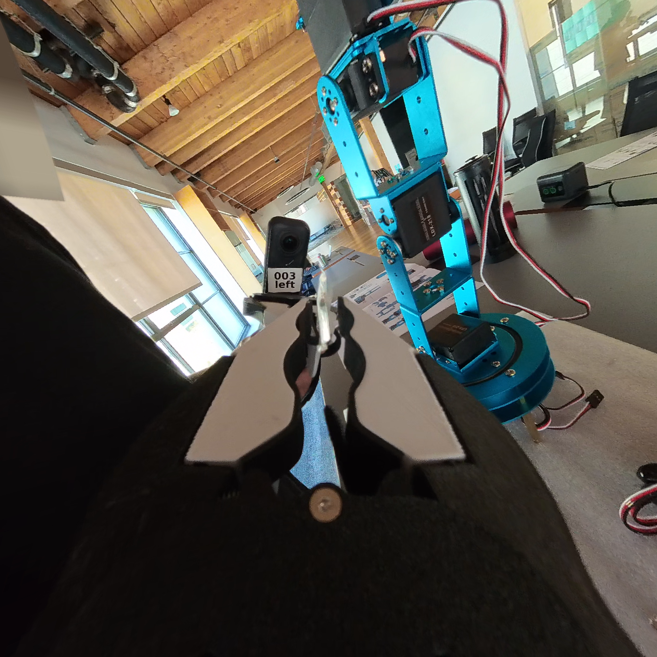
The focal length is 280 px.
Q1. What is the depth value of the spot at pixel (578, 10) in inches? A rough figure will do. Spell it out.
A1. One hundred twenty-seven inches.

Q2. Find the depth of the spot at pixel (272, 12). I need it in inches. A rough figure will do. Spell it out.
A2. One hundred five inches.

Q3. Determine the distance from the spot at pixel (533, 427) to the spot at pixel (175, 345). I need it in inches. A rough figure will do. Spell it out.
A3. One hundred twenty-seven inches.

